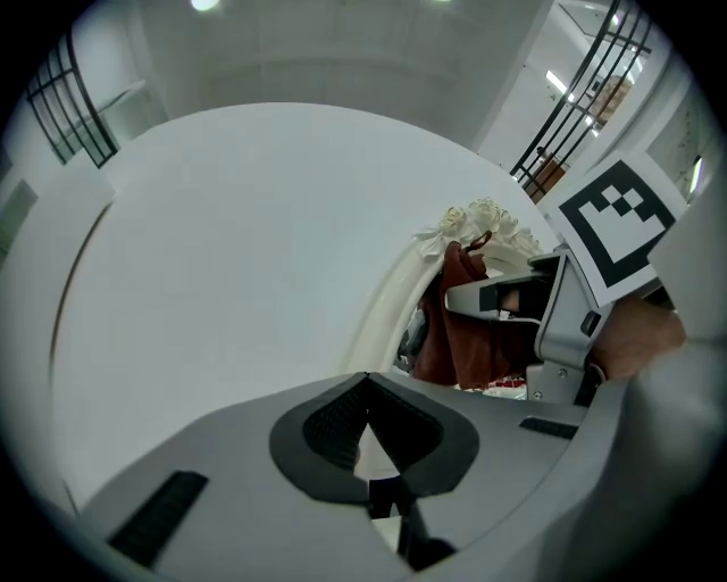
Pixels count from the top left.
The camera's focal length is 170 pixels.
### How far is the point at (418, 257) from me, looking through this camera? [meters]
roughly 0.181 meters

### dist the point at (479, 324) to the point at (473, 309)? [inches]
roughly 1.4 inches

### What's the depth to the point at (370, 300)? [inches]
roughly 6.3 inches

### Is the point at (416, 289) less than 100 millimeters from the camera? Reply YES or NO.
NO

